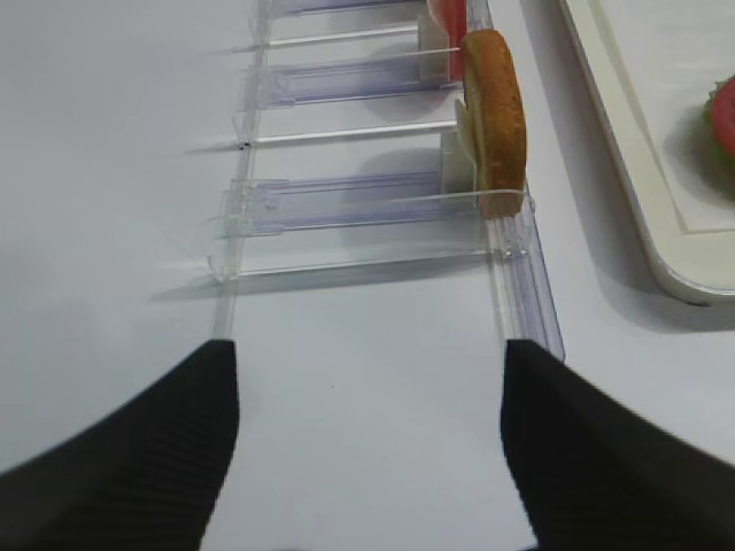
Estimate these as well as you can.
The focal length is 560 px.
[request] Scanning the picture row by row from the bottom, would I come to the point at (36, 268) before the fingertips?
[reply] No.
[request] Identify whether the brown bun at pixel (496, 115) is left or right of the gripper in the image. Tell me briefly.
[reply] The answer is right.
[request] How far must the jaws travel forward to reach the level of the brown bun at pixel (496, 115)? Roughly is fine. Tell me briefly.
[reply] About 161 millimeters.
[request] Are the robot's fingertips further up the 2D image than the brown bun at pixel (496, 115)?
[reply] No.
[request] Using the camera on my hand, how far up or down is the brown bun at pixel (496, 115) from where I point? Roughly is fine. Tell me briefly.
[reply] The brown bun at pixel (496, 115) is 33 millimeters up.
